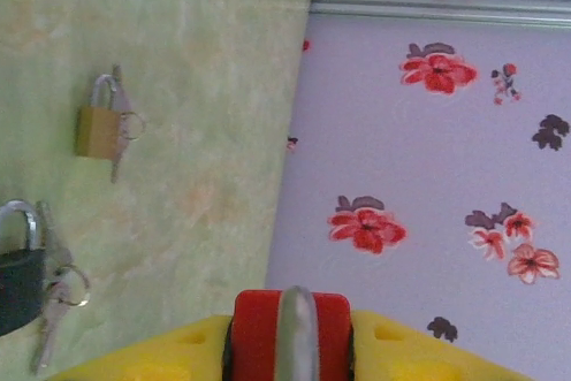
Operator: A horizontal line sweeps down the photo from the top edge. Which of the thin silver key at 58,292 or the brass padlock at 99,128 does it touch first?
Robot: the brass padlock
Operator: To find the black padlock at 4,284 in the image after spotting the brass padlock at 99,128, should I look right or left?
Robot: left
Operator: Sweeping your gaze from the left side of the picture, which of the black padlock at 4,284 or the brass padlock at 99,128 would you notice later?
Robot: the brass padlock
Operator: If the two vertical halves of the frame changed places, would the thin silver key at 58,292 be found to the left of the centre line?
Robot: no
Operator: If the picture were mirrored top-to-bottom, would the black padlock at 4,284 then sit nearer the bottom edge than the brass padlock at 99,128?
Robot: no
